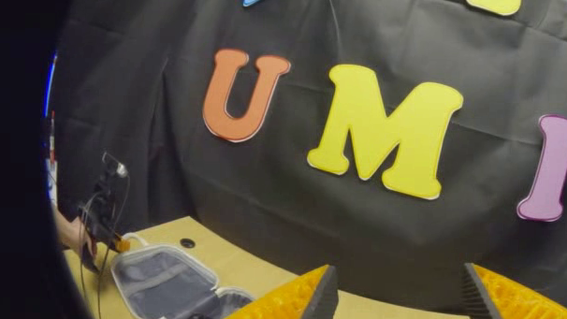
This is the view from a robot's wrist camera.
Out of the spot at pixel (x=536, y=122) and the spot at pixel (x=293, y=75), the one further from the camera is the spot at pixel (x=293, y=75).
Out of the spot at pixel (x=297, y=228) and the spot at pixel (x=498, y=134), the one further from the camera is the spot at pixel (x=297, y=228).
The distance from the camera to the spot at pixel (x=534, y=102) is 24 in.
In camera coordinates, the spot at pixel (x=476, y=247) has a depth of 27 in.
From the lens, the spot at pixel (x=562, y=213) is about 23 in away.
